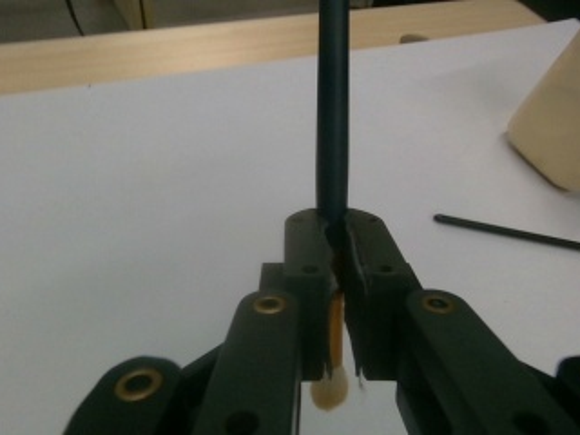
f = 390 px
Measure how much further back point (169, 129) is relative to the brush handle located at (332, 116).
Roughly 19.0 cm
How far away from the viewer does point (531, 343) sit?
Roughly 22.8 cm
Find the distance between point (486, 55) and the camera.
Roughly 41.6 cm
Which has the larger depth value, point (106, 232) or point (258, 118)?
Point (258, 118)
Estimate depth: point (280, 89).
Roughly 32.4 cm
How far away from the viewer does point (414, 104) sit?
Roughly 34.3 cm
